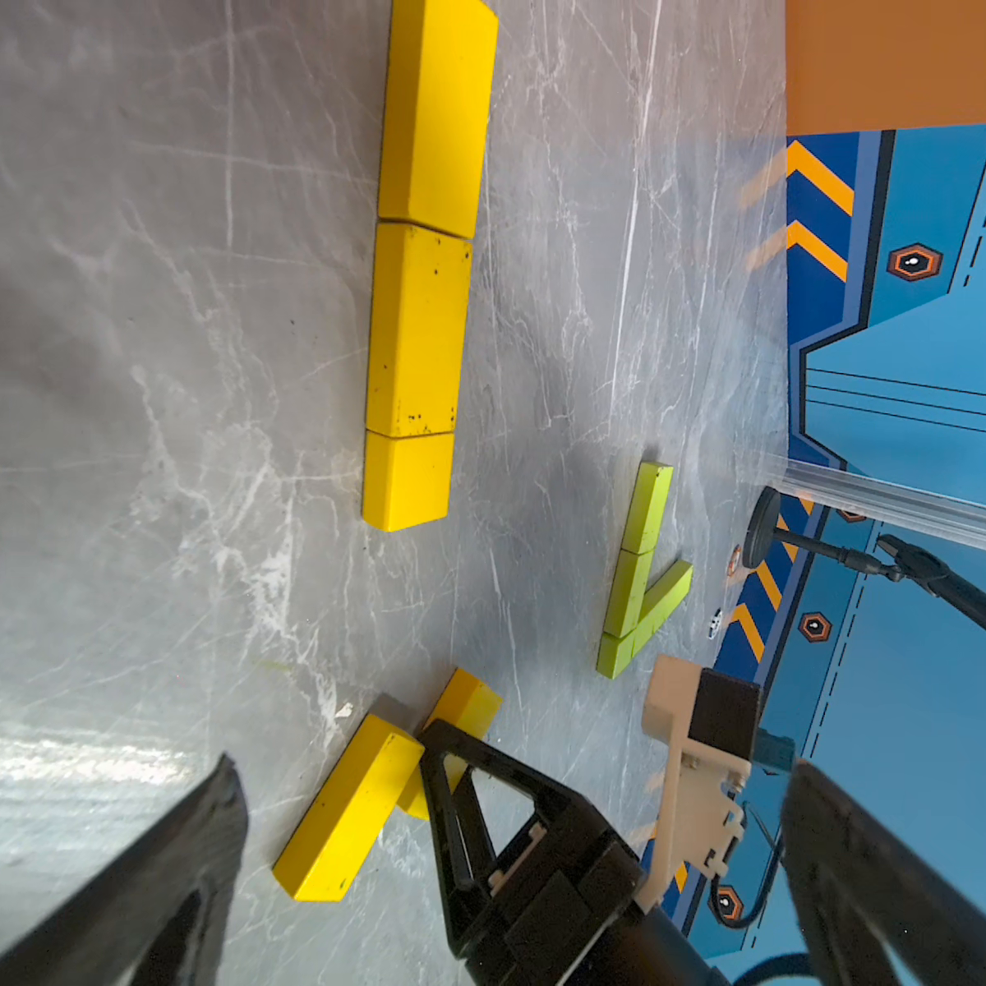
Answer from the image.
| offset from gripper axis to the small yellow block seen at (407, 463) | 37 millimetres to the left; 11 millimetres up |
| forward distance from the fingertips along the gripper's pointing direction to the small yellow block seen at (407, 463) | 105 millimetres |
